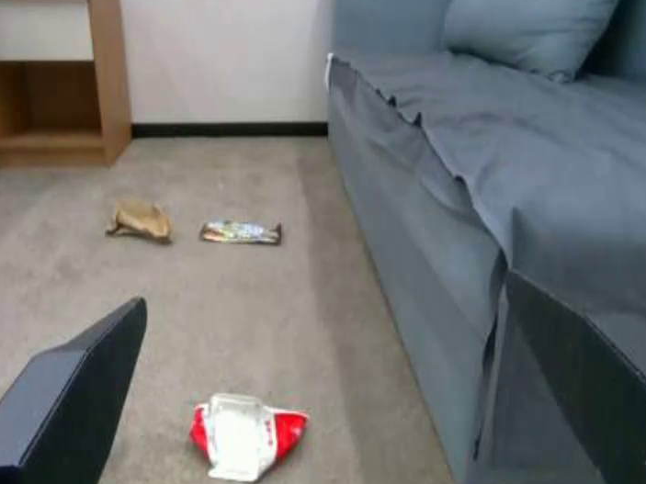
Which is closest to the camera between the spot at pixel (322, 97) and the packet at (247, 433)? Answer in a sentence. In this photo, of the spot at pixel (322, 97) and the packet at (247, 433), the one closer to the camera is the packet at (247, 433).
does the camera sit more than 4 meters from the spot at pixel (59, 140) Nope
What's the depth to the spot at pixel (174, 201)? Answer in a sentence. From the viewpoint of this photo, the spot at pixel (174, 201) is 1.33 meters away.
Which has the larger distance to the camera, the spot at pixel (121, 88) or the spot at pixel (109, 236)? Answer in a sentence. Of the spot at pixel (121, 88) and the spot at pixel (109, 236), the more remote from the camera is the spot at pixel (121, 88).
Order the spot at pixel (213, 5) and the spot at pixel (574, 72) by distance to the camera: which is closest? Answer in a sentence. In the comparison between the spot at pixel (213, 5) and the spot at pixel (574, 72), the closer to the camera is the spot at pixel (574, 72).
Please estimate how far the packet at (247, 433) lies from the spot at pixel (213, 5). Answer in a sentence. Taking depth into account, the packet at (247, 433) and the spot at pixel (213, 5) are 1.49 meters apart.
